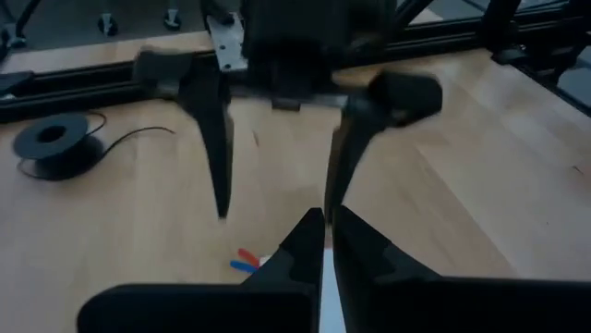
**Question:** camera to the surface at 492,183 distance pls
[inches] Digits only.
**Answer:** 12.0

**Question:** How far away from the viewer does the surface at 474,58 sit, in inches? Digits only.
**Answer:** 18.4

**Question:** What is the depth value of the surface at 287,32, in inches? Digits only.
**Answer:** 5.7

**Question:** Camera-to-surface at 404,85 range, in inches? Digits only.
**Answer:** 7.3

**Question:** Camera-to-surface at 13,166 range, in inches? Digits only.
**Answer:** 12.0

**Question:** How far is the surface at 223,25 from me, looking through this camera, in inches? Digits only.
**Answer:** 19.1

**Question:** How much distance separates the camera from the surface at 407,109, in inches? Digits only.
**Answer:** 7.2

**Question:** How far apart, point to point, are the surface at 474,58 and the surface at 13,166, in inches? Digits only.
**Answer:** 24.3

